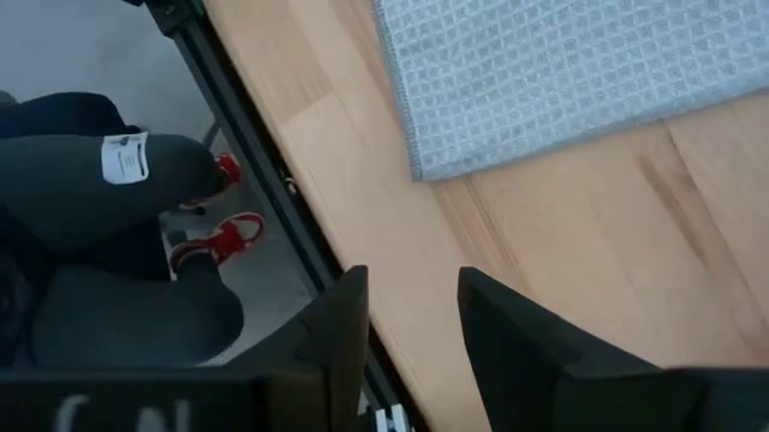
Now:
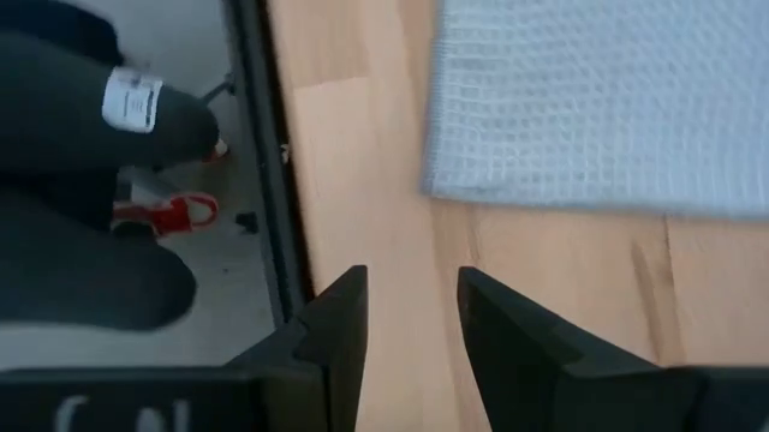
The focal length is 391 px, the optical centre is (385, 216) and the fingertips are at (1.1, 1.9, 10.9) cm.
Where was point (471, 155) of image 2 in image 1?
[448, 130]
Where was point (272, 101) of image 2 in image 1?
[262, 142]
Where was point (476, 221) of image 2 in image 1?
[477, 188]
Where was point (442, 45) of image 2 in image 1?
[388, 38]
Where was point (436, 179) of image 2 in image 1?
[423, 164]
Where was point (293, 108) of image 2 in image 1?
[282, 141]
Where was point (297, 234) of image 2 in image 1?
[322, 247]
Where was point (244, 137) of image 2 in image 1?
[246, 170]
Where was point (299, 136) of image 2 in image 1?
[295, 164]
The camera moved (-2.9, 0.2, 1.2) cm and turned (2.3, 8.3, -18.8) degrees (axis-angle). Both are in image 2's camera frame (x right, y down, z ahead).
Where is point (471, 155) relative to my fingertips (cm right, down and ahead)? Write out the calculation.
Match in image 1: (448, 130)
Lens distortion: small
With the camera's turn undone = (448, 130) rotated by (-2.3, -8.3, 18.8) degrees = (413, 163)
Parallax in x = 413 - 471 = -58 px
Pixels from centre = 413 - 385 = 28 px
Depth = (focal length * move right - pixels from centre * move ahead) / parallax = (391 * (-2.9) - 28 * 1.2) / (-58) = (-1133.9 - 33.6) / (-58) = -1167.5 / (-58) = 20.1 cm
Right of the camera = (x - centre x) * depth / focal length = (471 - 385) * 20.1 / 391 = 4.4 cm
Down from the camera = (y - centre y) * depth / focal length = (155 - 216) * 20.1 / 391 = -3.1 cm
From the fingertips = (right, down, depth) - fingertips = (4.4, -3.1, 20.1) - (1.1, 1.9, 10.9) = (3.3, -5.0, 9.2) cm
Would the fingertips close on that exact spot? no
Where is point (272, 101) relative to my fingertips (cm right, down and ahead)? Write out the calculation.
Match in image 1: (262, 142)
Lens distortion: small
With the camera's turn undone = (262, 142) rotated by (-2.3, -8.3, 18.8) degrees = (229, 108)
Parallax in x = 229 - 272 = -43 px
Pixels from centre = 229 - 385 = -156 px
Depth = (focal length * move right - pixels from centre * move ahead) / parallax = (391 * (-2.9) - (-156) * 1.2) / (-43) = (-1133.9 - (-187.2)) / (-43) = -946.7 / (-43) = 22.0 cm
Right of the camera = (x - centre x) * depth / focal length = (272 - 385) * 22.0 / 391 = -6.4 cm
Down from the camera = (y - centre y) * depth / focal length = (101 - 216) * 22.0 / 391 = -6.5 cm
From the fingertips = (right, down, depth) - fingertips = (-6.4, -6.5, 22.0) - (1.1, 1.9, 10.9) = (-7.5, -8.4, 11.1) cm
Would the fingertips close on that exact spot? no
